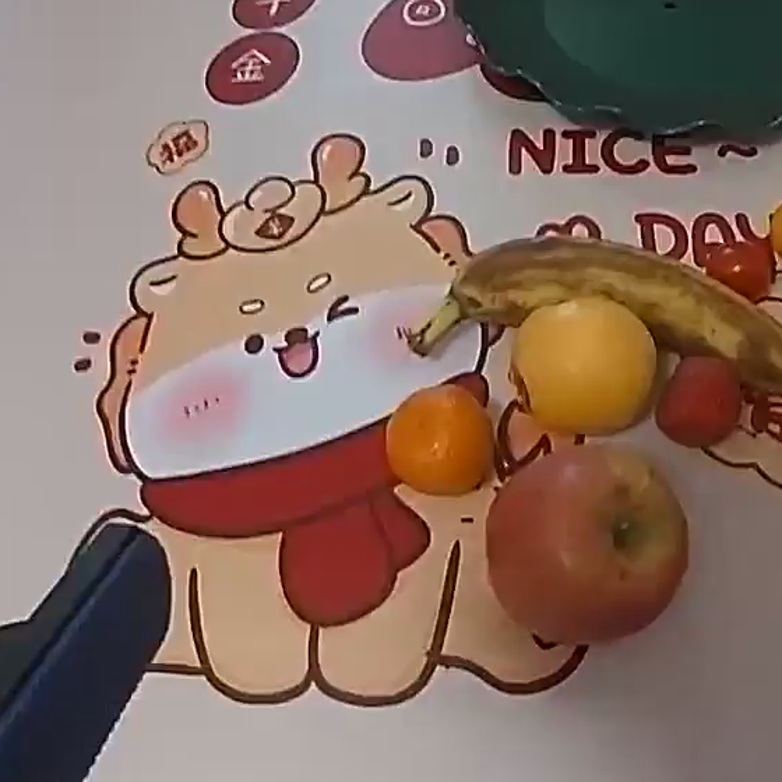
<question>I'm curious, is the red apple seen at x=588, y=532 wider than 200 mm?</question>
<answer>Nope.</answer>
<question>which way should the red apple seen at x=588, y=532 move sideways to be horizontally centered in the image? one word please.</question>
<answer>left</answer>
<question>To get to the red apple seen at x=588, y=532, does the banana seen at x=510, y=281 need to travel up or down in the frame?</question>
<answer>down</answer>
